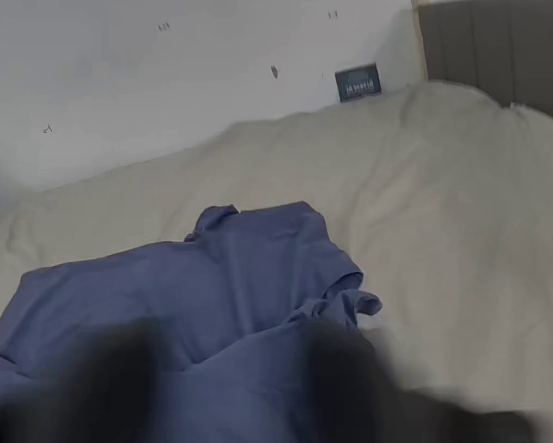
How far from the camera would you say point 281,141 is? Measured from the camera, point 281,141 is 85.3 cm away.
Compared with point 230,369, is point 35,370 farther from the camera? yes
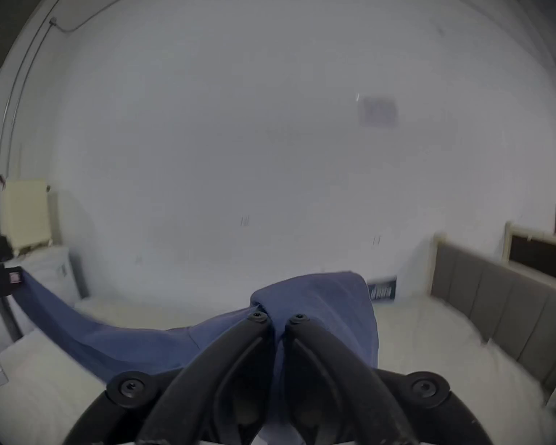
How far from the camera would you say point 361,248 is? Measured from the camera, point 361,248 is 90.3 cm away.
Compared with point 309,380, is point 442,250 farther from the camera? yes
